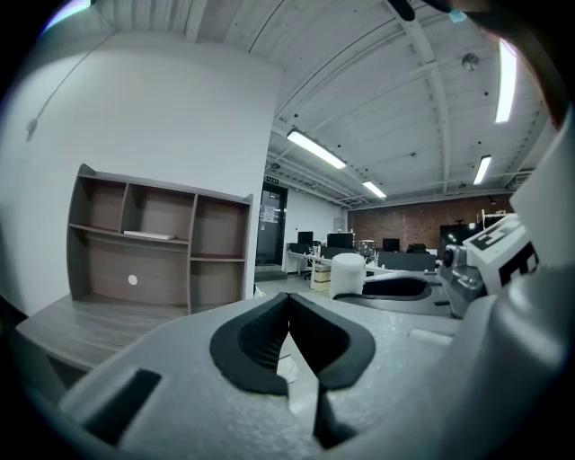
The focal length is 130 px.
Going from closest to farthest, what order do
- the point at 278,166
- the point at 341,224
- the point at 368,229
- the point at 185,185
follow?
the point at 185,185, the point at 278,166, the point at 368,229, the point at 341,224

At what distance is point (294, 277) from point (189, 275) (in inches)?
145.26

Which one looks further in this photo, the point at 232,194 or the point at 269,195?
the point at 269,195

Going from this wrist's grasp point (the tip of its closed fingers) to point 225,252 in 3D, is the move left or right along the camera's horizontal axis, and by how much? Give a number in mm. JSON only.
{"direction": "left", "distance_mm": 345}

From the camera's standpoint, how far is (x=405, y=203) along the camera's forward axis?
3771mm

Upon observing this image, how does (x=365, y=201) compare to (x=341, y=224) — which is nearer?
(x=365, y=201)

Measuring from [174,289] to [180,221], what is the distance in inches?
13.49

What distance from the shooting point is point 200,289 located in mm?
593

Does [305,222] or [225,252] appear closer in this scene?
[225,252]

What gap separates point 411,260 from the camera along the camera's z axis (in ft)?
4.56

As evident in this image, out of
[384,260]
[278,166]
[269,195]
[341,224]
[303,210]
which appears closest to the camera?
[384,260]

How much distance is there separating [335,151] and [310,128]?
2.621ft

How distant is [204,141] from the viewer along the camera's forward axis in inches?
23.72

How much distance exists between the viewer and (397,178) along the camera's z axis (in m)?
2.92

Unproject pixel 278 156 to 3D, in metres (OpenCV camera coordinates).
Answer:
(-0.180, -1.405, 2.478)

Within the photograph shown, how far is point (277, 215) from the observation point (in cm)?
407.2

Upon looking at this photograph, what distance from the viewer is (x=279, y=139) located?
2198mm

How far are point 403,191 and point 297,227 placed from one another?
12.354 feet

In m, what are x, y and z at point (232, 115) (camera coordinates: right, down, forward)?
(-0.357, -0.721, 0.681)

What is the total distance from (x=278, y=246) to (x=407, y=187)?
174.40 inches

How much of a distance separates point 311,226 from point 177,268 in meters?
4.24

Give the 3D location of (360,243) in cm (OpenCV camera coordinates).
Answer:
(130.8, 28.8, 226.0)

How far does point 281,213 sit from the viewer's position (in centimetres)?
409.0

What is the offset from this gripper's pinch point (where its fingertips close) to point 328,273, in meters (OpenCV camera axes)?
(0.914, 0.994, 2.834)

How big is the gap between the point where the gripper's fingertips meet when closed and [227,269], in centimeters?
68.4

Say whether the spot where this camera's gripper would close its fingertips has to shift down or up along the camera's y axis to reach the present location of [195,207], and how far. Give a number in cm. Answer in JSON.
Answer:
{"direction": "up", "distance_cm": 14.1}

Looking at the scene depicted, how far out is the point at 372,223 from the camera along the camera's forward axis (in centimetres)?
473.4
